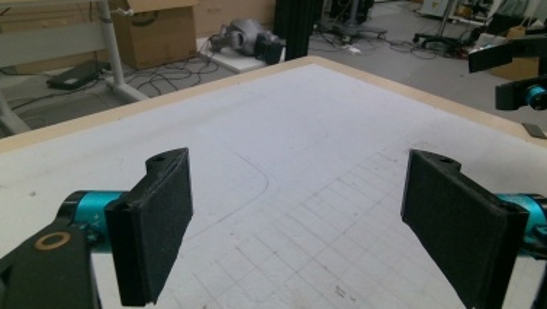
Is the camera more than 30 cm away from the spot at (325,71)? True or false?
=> True
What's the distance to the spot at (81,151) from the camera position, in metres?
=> 0.341 m
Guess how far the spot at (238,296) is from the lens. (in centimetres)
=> 21.6 cm
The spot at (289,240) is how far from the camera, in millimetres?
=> 261 mm
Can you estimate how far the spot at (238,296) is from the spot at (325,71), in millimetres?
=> 485 mm
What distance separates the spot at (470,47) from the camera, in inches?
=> 123.4 in
